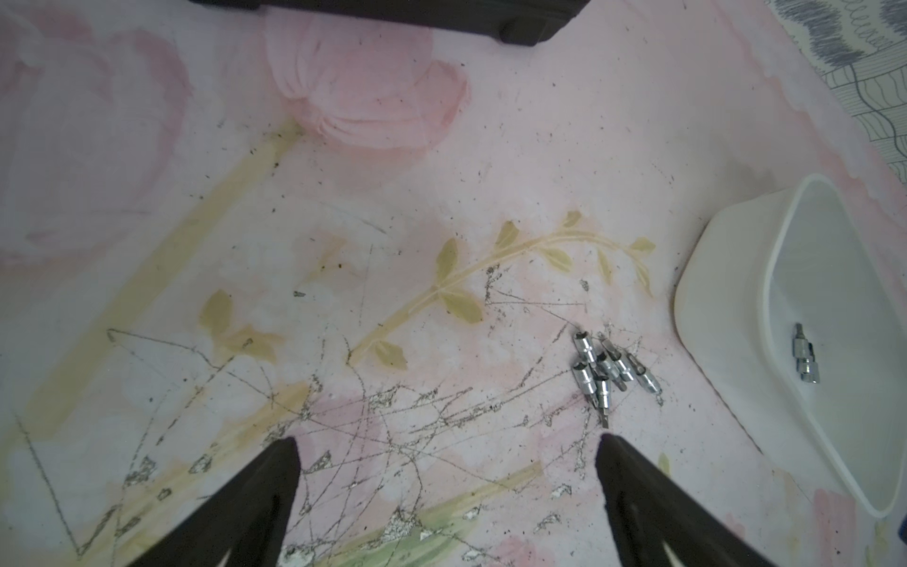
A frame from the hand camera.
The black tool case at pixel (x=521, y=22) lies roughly 0.217 meters from the fingertips.
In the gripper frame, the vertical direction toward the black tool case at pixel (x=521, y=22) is up.
